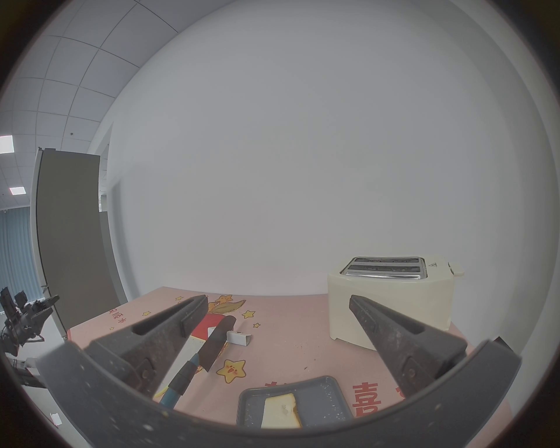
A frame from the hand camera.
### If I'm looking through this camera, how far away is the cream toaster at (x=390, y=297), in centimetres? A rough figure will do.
19 centimetres

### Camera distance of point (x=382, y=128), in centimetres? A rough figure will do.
38 centimetres

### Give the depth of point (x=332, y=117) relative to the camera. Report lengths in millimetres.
417 millimetres

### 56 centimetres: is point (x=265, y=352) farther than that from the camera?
No

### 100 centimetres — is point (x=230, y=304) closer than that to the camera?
Yes

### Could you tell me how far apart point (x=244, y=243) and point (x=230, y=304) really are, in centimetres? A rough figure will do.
23 centimetres

